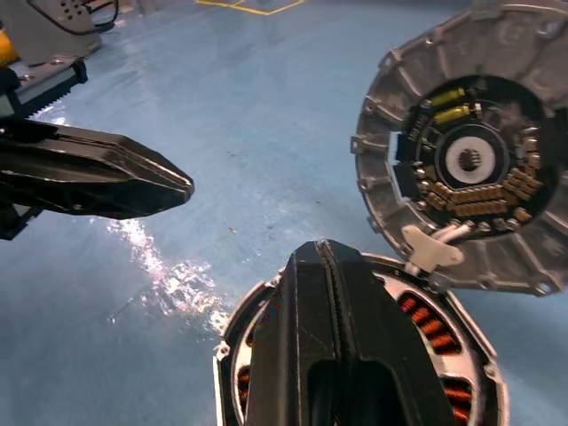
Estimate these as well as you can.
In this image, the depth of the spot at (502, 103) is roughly 106 mm.
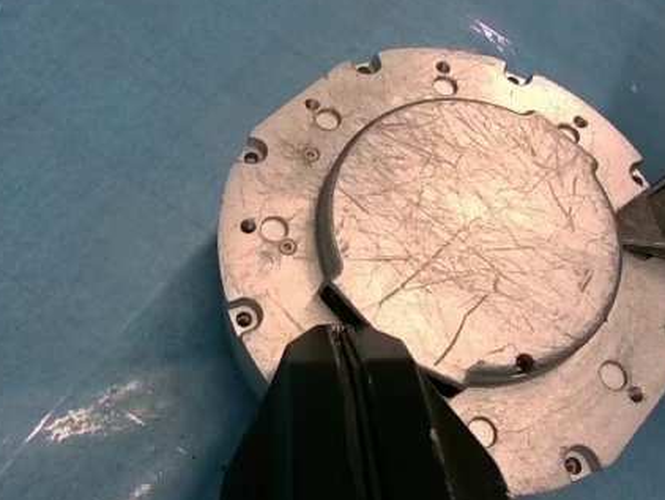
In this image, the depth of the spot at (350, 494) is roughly 63 mm.
